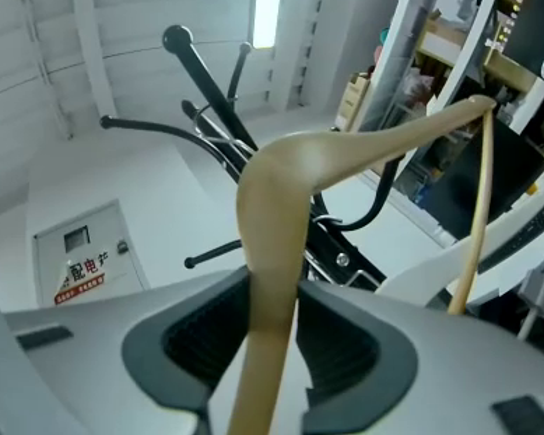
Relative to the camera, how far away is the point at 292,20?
1.35 meters

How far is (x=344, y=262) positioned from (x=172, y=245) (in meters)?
0.80

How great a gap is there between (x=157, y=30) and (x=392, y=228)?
2.08 m

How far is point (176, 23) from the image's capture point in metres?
0.95

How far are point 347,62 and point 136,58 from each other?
198.0cm

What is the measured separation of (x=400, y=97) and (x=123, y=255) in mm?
2293

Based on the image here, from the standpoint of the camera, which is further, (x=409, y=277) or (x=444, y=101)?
(x=444, y=101)

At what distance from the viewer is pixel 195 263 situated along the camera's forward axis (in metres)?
0.36

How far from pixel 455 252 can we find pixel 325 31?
2.37 metres

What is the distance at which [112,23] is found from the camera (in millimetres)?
721

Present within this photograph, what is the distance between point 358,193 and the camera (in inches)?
59.20

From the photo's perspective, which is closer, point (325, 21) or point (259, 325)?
point (259, 325)

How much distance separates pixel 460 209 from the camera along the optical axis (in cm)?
91.6

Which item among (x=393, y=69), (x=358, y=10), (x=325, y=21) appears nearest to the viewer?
(x=393, y=69)

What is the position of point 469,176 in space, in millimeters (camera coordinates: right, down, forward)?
(975, -144, 807)

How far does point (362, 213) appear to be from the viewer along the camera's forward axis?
1398 millimetres

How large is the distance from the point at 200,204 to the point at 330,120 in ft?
5.75

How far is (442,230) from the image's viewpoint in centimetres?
104.9

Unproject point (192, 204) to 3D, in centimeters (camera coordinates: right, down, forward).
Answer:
(-37.6, -5.0, 96.7)

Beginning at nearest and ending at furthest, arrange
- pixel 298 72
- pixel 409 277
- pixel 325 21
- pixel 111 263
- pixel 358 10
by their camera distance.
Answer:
1. pixel 409 277
2. pixel 111 263
3. pixel 358 10
4. pixel 325 21
5. pixel 298 72

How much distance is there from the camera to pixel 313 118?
2040mm

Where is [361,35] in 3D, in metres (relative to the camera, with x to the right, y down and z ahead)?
(0.947, -1.806, 1.539)

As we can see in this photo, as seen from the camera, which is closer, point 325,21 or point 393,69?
point 393,69
